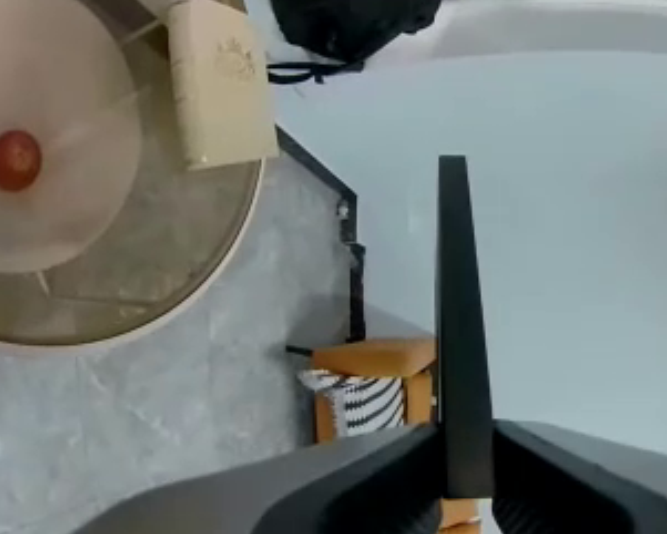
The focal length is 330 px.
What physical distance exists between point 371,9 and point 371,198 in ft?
4.390

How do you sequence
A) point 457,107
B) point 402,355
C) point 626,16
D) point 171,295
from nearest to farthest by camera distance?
point 171,295
point 626,16
point 457,107
point 402,355

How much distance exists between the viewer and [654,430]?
41.89 inches

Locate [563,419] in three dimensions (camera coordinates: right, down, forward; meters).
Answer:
(1.095, 0.810, 1.323)

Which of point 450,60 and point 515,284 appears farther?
point 515,284

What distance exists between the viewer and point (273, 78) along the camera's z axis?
823 millimetres

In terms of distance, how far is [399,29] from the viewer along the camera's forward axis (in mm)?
582

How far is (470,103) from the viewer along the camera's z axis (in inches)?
36.39

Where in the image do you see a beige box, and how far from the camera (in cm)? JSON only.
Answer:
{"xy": [216, 85], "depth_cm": 43.4}

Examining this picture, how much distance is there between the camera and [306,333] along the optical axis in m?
1.545

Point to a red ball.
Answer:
[12,160]

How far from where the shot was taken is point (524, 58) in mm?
678

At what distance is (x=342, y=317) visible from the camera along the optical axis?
1.859 meters

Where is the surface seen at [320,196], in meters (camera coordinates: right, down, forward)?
(-0.073, -0.348, 1.706)

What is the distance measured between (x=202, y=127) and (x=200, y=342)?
0.745 meters

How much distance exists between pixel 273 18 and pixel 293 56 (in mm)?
117

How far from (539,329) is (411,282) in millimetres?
726

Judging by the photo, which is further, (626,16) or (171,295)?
(626,16)

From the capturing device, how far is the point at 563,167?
49.04 inches
